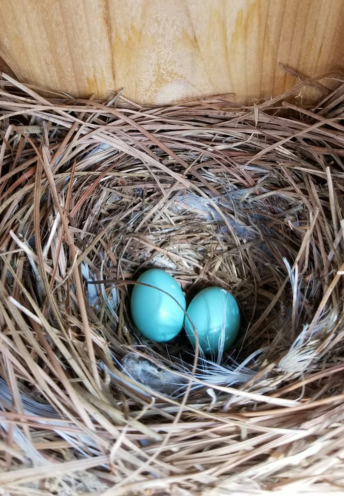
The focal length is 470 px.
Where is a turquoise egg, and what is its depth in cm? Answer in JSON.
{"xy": [157, 306], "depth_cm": 12.8}
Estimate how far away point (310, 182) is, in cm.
12.1
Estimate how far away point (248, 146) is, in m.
0.129
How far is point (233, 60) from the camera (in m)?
0.115
